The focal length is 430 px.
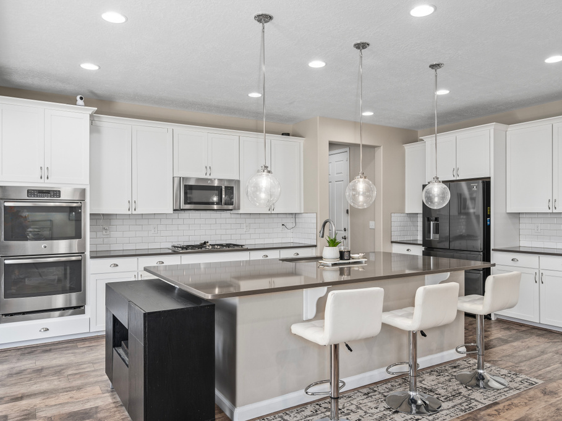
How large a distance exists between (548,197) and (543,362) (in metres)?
2.09

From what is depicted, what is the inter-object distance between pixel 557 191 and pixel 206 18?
168 inches

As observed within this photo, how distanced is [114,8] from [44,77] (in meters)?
1.87

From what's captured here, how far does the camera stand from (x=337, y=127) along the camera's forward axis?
6063 millimetres

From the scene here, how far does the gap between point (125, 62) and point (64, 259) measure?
2.05 m

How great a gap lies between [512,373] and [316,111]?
12.0 ft

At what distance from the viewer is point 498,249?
5134 millimetres

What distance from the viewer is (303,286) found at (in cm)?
260

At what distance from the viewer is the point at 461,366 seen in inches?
144

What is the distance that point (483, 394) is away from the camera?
3071 millimetres

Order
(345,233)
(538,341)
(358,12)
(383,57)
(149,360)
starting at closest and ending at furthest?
(149,360)
(358,12)
(383,57)
(538,341)
(345,233)

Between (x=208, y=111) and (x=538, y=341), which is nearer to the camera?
(x=538, y=341)

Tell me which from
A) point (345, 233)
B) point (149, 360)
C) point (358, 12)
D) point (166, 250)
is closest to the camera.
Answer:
point (149, 360)

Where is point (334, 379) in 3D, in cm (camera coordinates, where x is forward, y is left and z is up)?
(259, -33, -103)

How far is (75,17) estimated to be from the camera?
2.93m

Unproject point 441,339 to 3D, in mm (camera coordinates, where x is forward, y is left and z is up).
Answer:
(3764, -1422, -1144)

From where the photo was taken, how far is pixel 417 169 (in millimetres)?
6505

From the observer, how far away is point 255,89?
4.62 metres

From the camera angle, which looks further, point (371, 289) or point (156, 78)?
point (156, 78)

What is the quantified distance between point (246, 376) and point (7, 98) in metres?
3.44

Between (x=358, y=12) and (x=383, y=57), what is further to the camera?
(x=383, y=57)

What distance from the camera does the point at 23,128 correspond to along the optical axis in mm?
4193

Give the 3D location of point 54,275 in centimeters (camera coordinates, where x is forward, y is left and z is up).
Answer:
(432, 225, -64)
